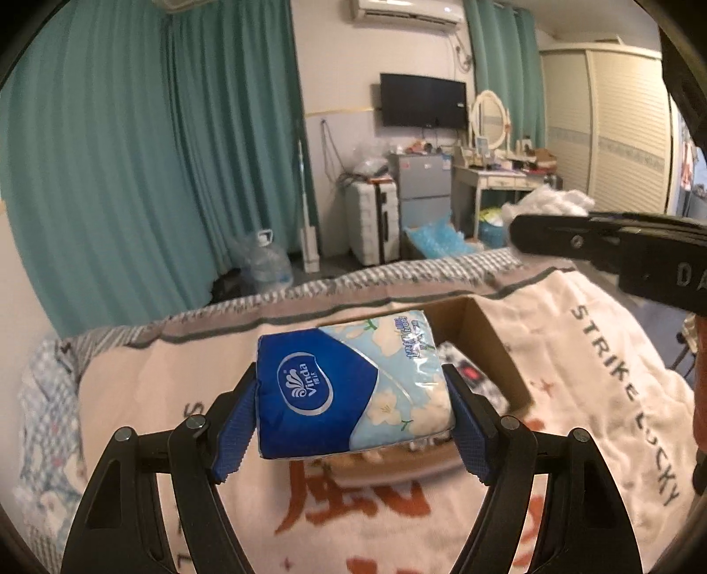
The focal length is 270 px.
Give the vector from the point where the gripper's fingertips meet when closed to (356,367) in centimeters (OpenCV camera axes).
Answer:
(0.2, -1.0, -3.7)

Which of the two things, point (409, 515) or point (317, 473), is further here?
point (317, 473)

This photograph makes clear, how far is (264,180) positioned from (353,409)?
2.062 m

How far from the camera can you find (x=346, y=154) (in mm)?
1825

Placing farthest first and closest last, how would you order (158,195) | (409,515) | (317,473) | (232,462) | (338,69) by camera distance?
1. (338,69)
2. (158,195)
3. (317,473)
4. (409,515)
5. (232,462)

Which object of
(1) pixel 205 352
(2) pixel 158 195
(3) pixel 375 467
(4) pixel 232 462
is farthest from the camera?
(2) pixel 158 195

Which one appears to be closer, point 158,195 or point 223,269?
point 158,195

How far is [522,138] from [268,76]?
2.187 metres

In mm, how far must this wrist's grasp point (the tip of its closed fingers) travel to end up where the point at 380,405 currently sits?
46

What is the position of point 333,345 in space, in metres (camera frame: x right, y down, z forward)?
(-0.006, 0.018, 0.099)

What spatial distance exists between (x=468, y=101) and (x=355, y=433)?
8.070 feet

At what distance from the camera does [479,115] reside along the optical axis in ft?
5.552

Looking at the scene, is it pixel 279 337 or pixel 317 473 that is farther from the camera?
pixel 317 473

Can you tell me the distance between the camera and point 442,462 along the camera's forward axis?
0.231 meters

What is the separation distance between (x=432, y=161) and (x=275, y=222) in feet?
4.100

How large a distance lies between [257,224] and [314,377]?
83.90 inches

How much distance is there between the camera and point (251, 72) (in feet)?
4.468

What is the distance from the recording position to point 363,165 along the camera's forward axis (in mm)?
1561

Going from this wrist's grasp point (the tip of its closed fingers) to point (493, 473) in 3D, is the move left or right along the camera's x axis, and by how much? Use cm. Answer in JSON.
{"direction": "right", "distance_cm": 3.9}

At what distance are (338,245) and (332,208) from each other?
0.317 m

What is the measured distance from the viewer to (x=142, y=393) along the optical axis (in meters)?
0.359

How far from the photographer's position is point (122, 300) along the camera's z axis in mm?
856

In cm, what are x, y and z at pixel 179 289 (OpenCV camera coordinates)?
(-99.1, -3.9, 135.5)

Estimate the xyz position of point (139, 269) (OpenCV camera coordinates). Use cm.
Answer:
(-98.5, -12.7, 99.2)

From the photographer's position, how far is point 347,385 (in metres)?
0.089

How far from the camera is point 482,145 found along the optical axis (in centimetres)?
178.2

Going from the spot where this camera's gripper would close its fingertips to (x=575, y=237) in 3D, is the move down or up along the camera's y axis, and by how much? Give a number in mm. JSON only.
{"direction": "up", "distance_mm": 58}
